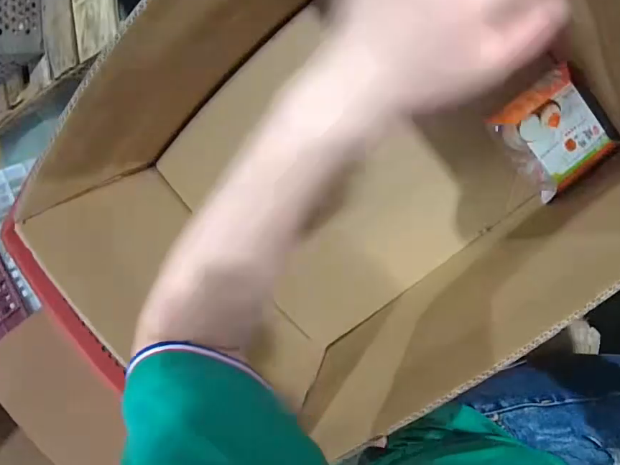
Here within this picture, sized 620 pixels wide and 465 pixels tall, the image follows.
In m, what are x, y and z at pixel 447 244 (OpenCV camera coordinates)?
(0.173, 0.015, 0.543)

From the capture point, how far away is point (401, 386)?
1.236 ft

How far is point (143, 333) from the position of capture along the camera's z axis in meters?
0.28

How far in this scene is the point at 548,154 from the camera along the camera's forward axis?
1.362ft

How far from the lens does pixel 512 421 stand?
37.5 cm

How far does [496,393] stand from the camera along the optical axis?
16.03 inches

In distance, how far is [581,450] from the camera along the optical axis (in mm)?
321

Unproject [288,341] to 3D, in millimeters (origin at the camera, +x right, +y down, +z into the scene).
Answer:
(-32, 148, 596)

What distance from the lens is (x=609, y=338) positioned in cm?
45.5

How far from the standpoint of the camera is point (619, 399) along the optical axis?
340 mm

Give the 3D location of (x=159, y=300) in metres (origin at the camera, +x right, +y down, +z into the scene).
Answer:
(-0.097, 0.042, 0.269)

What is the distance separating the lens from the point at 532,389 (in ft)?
1.29
